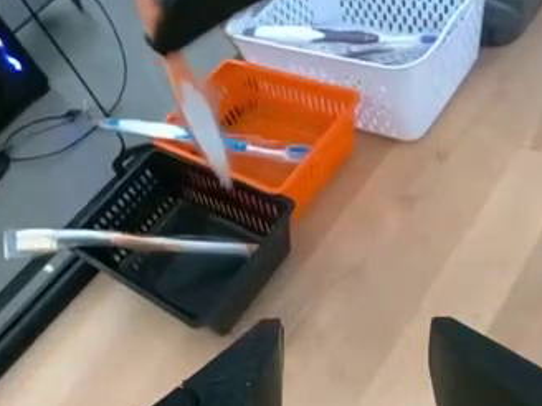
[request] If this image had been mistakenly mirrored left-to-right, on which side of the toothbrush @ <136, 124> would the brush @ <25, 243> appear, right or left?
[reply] Right
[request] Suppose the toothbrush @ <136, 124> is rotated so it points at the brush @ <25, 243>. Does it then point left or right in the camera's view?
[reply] Left
